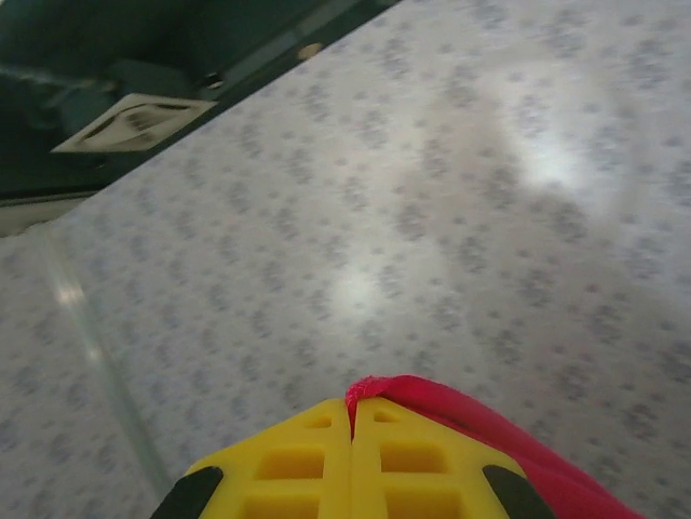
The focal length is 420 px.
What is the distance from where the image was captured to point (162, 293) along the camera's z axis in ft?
2.417

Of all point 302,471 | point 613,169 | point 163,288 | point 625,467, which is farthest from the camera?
point 163,288

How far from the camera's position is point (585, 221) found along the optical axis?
47.8 cm

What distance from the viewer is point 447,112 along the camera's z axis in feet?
1.654

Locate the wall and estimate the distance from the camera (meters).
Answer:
(432,216), 0.539 meters

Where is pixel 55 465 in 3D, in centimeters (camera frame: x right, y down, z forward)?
(-48.9, 34.4, 70.0)

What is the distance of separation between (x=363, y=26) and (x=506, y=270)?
0.349 meters

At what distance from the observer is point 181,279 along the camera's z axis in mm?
713

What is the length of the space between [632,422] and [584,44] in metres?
0.441

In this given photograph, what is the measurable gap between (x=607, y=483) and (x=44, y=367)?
894 millimetres

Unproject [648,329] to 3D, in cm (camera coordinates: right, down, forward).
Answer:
(34.7, 8.0, 48.0)

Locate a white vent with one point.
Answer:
[130,120]

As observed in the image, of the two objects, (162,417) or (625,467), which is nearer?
(625,467)

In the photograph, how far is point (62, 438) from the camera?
0.720 meters

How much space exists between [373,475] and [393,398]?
3.0 cm

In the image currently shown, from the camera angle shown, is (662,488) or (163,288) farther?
(163,288)

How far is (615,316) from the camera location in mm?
489

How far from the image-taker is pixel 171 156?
663 mm

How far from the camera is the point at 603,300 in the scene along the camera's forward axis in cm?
49.0

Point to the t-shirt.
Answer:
(465, 415)
